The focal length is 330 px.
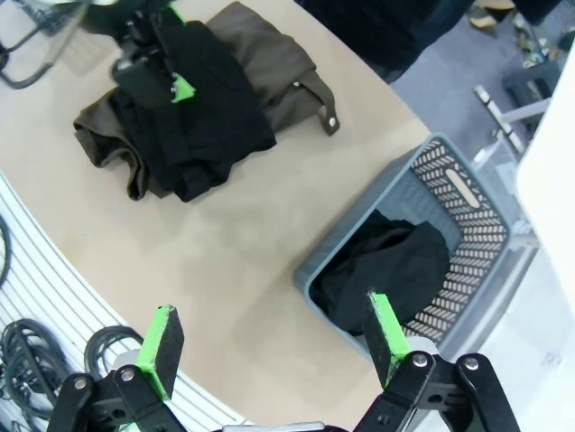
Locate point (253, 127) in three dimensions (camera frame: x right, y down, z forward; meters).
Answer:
(-0.044, -0.112, 0.408)

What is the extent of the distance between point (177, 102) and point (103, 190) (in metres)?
0.197

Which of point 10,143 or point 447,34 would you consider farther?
point 447,34

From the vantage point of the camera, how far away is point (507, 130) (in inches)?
64.87

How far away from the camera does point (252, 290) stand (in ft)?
1.594

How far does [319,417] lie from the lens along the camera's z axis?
1.619 feet

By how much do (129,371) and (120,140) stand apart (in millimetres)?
385

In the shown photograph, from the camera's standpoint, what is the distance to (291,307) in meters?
0.495

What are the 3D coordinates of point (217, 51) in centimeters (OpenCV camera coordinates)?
(-9.8, -23.2, 41.8)

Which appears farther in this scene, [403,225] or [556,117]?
[556,117]

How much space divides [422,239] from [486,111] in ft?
5.785

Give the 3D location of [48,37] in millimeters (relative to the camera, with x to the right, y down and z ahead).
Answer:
(-457, -345, 438)

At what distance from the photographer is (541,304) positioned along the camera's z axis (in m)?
1.359

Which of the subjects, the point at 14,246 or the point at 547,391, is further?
the point at 547,391

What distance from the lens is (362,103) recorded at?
1.767ft

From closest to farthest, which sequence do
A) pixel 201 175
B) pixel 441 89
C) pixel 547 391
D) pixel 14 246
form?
pixel 201 175, pixel 14 246, pixel 547 391, pixel 441 89

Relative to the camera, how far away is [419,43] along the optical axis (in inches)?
22.34

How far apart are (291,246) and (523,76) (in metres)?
2.098

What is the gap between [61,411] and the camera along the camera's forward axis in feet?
0.222

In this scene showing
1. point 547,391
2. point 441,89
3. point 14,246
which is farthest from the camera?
point 441,89

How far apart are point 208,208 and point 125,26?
1.040 feet

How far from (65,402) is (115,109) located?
0.420 meters

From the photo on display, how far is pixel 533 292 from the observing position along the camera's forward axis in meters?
1.472
